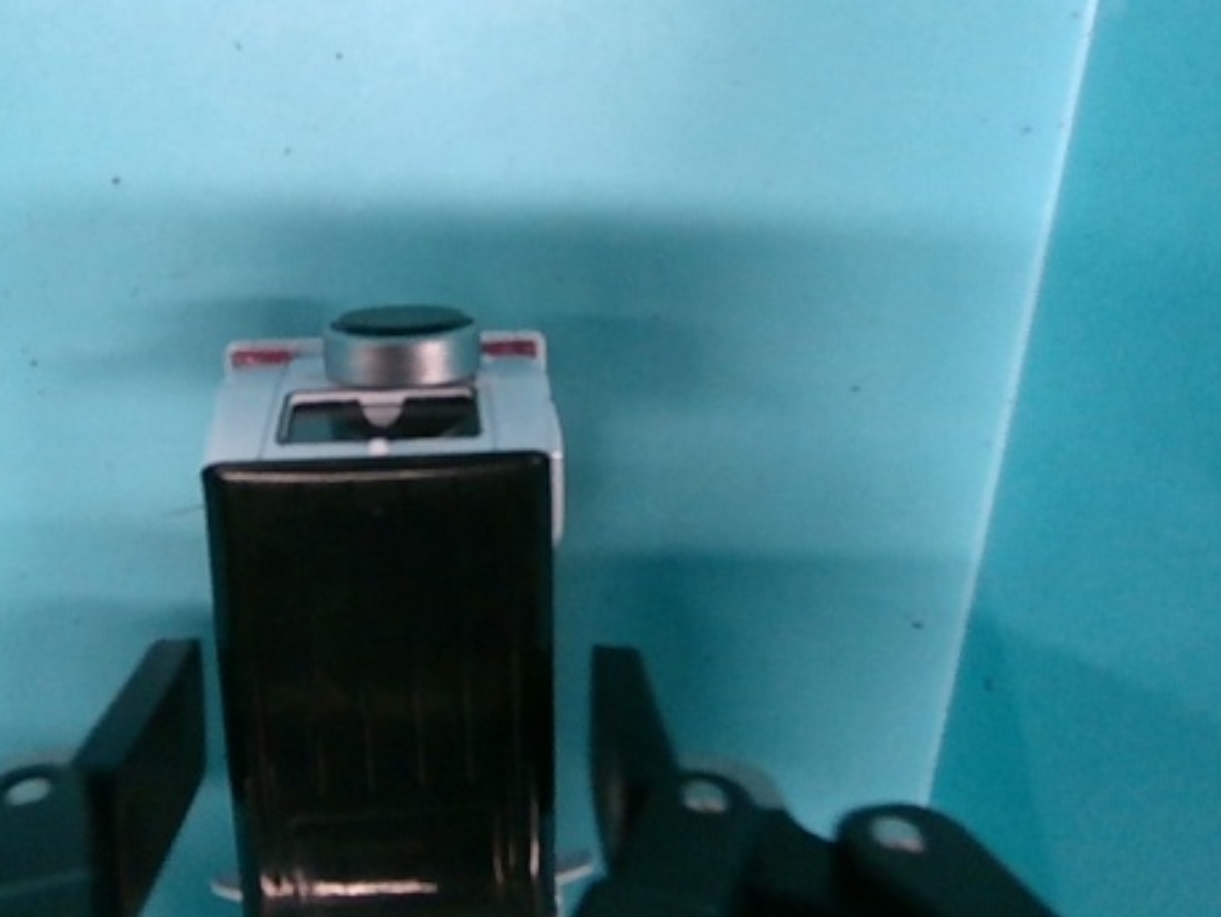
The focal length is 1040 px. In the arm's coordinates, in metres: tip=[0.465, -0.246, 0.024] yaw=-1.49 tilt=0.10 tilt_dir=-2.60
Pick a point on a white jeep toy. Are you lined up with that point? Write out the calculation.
White jeep toy: pixel (385, 683)
Spot straight below the gripper: (402, 699)
Gap right in the picture ≈ -0.002 m
Gap up in the picture ≈ 0.018 m
Picture right, in the arm's axes = (cos(yaw), sin(yaw)) = (cos(-1.49), sin(-1.49)) = (0.081, -0.997)
Picture up, in the arm's axes = (-sin(yaw), cos(yaw)) = (0.997, 0.081)
Move = gap right × picture right + gap up × picture up = -0.002 × (0.081, -0.997) + 0.018 × (0.997, 0.081) = (0.018, 0.003) m
Goal = tip + move = (0.465, -0.246) + (0.018, 0.003) = (0.483, -0.243) m
Distance to move = √(0.018² + 0.003²) = 0.018 m
Lined up (within 0.02 m)? 0.018 < 0.02, so yes
